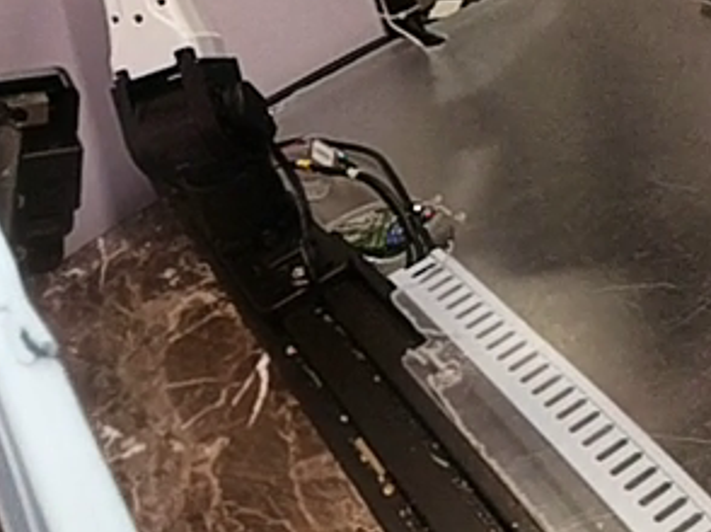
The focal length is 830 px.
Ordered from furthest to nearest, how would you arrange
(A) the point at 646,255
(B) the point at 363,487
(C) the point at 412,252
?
(C) the point at 412,252 → (A) the point at 646,255 → (B) the point at 363,487

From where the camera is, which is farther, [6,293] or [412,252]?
[412,252]

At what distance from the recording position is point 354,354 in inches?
19.16

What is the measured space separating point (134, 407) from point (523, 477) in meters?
0.26

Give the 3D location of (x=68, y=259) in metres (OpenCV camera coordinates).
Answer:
(-0.246, -0.009, 0.688)

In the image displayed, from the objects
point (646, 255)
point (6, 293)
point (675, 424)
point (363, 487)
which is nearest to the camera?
point (6, 293)

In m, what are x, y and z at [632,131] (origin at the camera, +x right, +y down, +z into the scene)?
(0.196, -0.098, 0.566)

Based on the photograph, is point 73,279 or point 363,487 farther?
point 73,279

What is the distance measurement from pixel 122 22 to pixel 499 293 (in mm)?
284

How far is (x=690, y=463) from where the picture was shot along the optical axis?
35.0 centimetres

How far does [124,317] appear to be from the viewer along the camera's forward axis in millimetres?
588

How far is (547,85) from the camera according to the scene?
2.127 ft

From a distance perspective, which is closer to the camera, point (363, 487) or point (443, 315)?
point (363, 487)

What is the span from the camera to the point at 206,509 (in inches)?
16.60

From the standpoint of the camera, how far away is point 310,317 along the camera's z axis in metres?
0.52

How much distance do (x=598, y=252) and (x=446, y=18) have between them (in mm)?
419

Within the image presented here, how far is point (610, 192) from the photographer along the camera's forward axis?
0.52m

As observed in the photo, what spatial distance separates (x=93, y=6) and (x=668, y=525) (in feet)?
2.01

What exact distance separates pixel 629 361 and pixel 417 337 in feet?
0.41

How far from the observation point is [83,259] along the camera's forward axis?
2.228ft

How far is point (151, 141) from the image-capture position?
50.9cm

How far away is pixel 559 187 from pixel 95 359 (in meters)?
0.34

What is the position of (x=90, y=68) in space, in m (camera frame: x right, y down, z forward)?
(-0.233, -0.183, 0.713)
